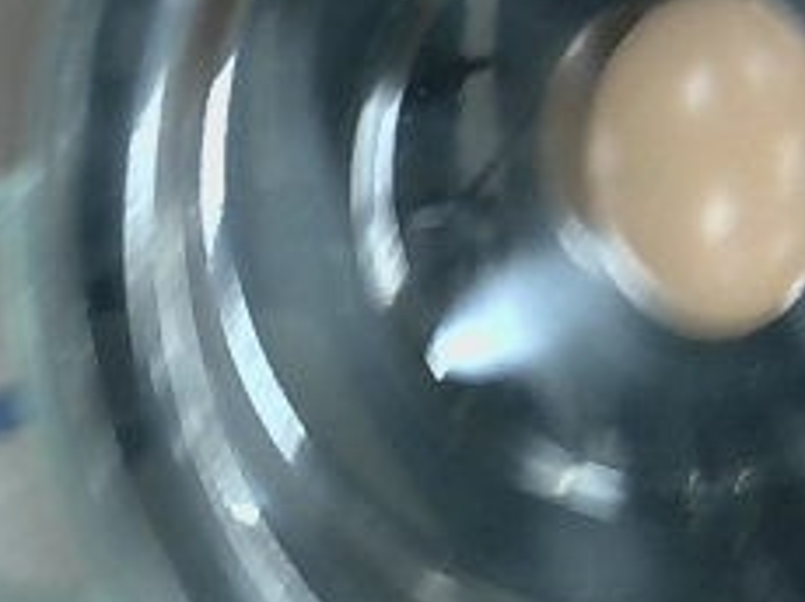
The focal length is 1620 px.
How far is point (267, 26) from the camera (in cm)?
28.6
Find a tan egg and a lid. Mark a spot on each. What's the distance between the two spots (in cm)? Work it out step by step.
Tan egg: at (712, 138), depth: about 26.6 cm
Lid: at (558, 596), depth: about 30.3 cm
Difference in the image plane: about 8.5 cm
Depth difference = 30.3 - 26.6 = 3.7 cm
Total distance = sqrt(difference in the image plane^2 + depth difference^2) = sqrt(8.5^2 + 3.7^2) = 9.3 cm
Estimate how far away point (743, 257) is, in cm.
27.0
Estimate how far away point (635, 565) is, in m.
0.307
